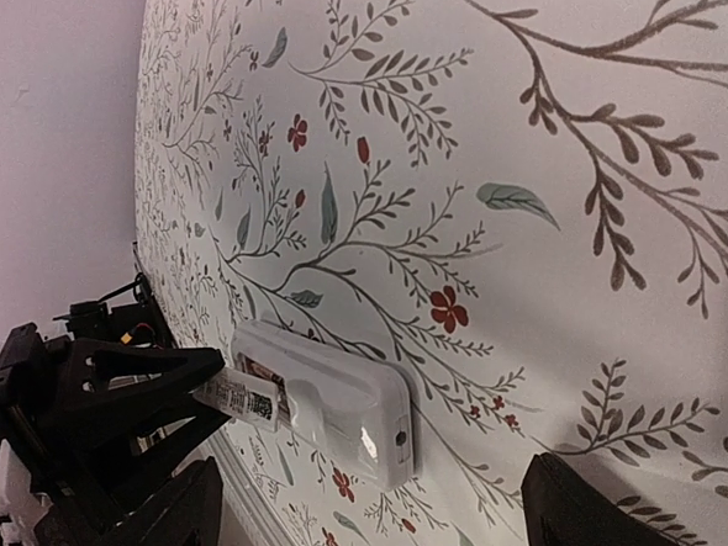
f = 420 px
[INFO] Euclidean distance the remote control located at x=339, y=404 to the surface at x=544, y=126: 10.8 centimetres
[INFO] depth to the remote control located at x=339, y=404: 14.0 centimetres
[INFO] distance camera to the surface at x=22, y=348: 14.1 centimetres
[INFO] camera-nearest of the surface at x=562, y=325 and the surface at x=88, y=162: The surface at x=562, y=325
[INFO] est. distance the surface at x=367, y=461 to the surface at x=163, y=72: 44.6 centimetres
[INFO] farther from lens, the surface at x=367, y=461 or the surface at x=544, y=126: The surface at x=367, y=461
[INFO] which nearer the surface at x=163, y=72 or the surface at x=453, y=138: The surface at x=453, y=138
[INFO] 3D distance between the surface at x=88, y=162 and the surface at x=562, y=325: 75.1 centimetres
